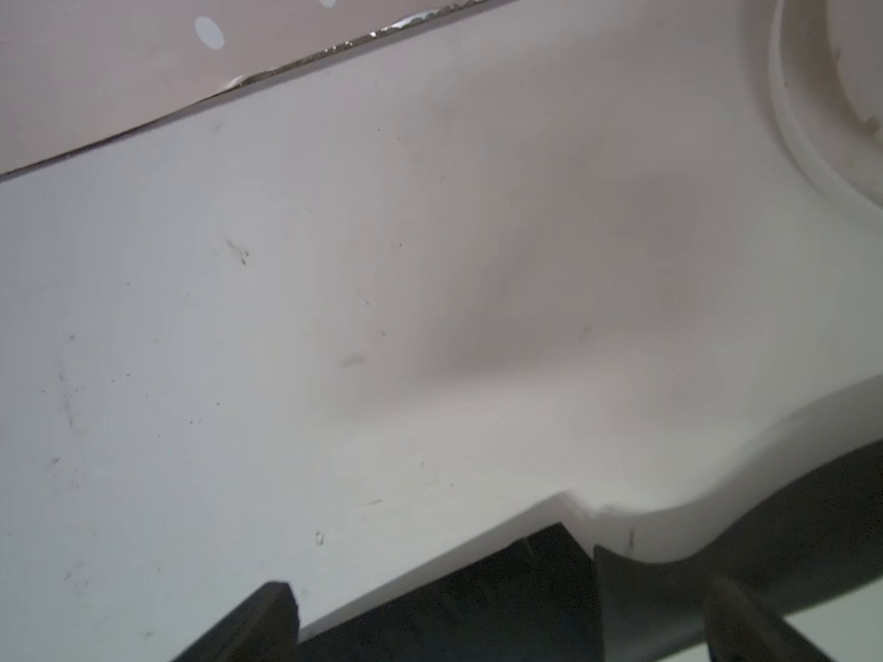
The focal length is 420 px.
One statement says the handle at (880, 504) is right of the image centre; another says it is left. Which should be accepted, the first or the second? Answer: the first
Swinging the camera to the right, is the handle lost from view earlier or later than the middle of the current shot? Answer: later
